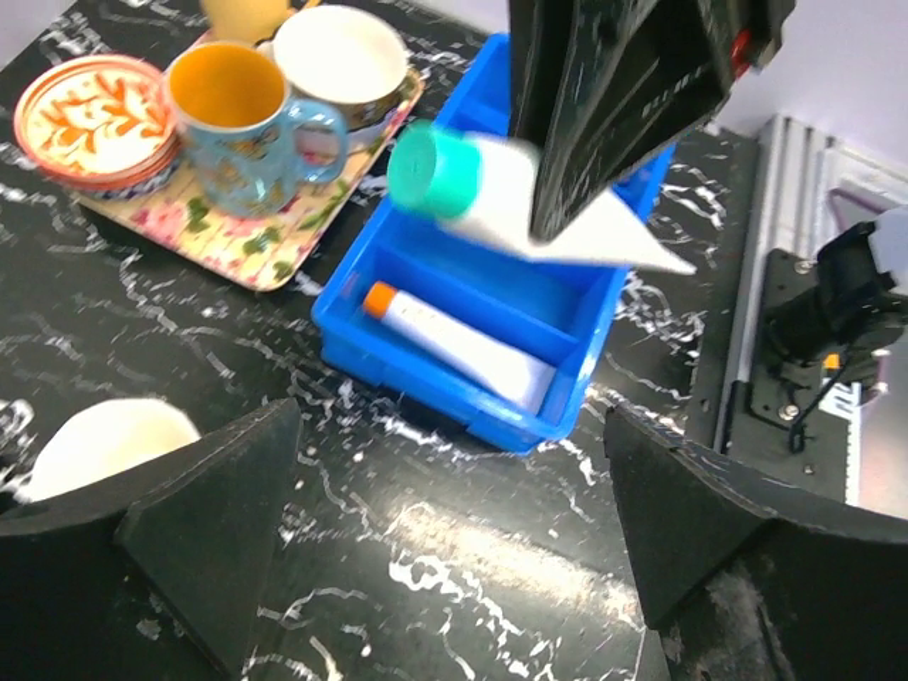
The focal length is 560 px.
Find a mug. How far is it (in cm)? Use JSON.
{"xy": [237, 112], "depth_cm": 46.4}
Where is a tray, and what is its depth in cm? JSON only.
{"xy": [549, 311], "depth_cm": 50.8}
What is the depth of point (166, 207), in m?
0.479
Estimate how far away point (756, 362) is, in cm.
52.5
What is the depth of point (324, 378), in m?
0.453
